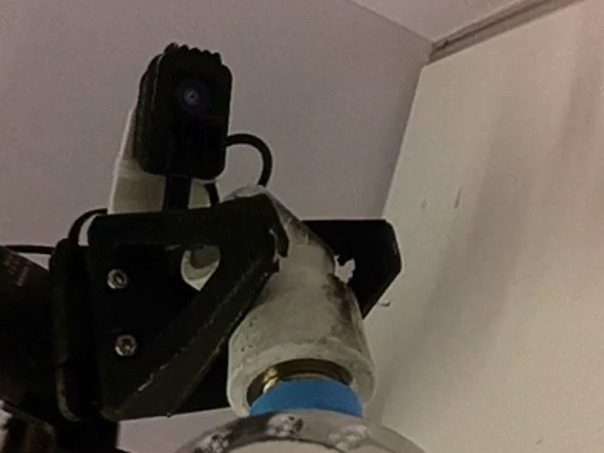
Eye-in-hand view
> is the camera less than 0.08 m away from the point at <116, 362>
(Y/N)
N
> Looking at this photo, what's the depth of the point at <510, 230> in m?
about 0.433 m
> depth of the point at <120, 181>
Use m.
about 0.211 m
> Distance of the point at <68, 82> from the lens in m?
about 0.560 m
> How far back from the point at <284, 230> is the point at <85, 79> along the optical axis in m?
about 0.439 m
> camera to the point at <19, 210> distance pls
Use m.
about 0.546 m
